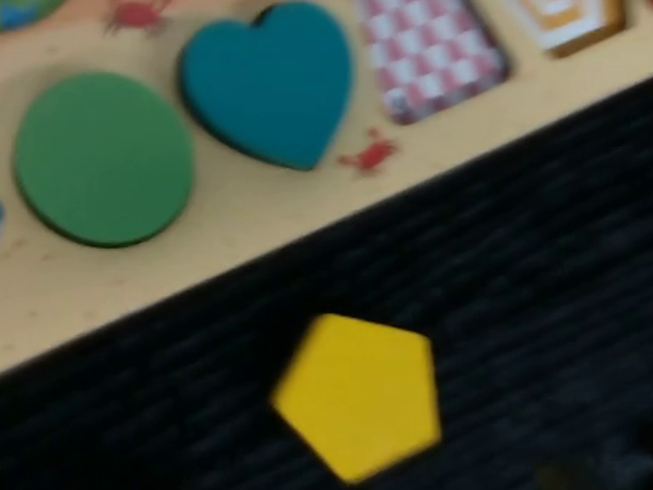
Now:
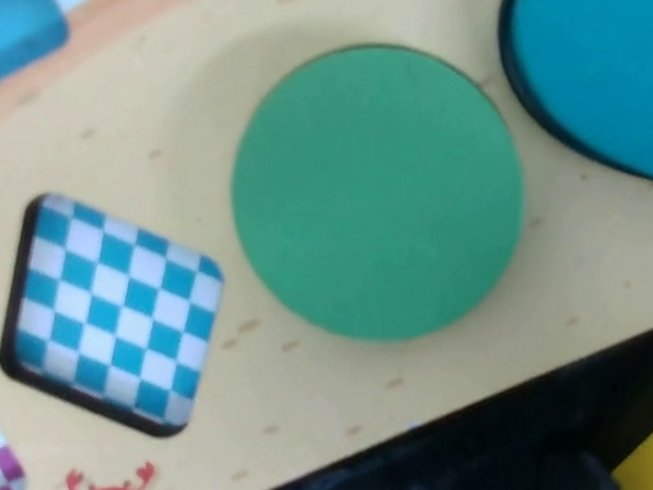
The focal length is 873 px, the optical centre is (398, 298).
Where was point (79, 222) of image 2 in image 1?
out of view
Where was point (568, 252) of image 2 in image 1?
[223, 201]
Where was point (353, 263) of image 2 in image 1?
[91, 195]
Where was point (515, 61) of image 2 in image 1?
[186, 89]
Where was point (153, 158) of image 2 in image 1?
out of view
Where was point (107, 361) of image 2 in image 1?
out of view
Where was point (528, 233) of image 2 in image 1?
[199, 189]
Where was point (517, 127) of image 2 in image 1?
[189, 129]
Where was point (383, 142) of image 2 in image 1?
[109, 126]
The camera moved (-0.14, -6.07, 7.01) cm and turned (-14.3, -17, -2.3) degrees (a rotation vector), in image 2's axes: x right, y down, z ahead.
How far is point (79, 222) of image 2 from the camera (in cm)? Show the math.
Same point in image 1: out of view, so can't triangulate
Depth ≈ 11.0 cm
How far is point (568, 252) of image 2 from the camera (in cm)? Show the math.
Same point in image 1: (223, 201)
Lens distortion: small
Without the rotation = (223, 201) rotated by (14.3, 17, 2.3) degrees = (492, -31)
Parallax in y = -31 - 252 = -283 px
Pixels from centre = -31 - 298 = -329 px
Depth = (focal length · move down - pixels from centre · move ahead) / parallax = (873 · (-6.07) - (-329) · 7.01) / (-283) = (-5299.11 - (-2306.29)) / (-283) = -2992.82 / (-283) = 10.6 cm
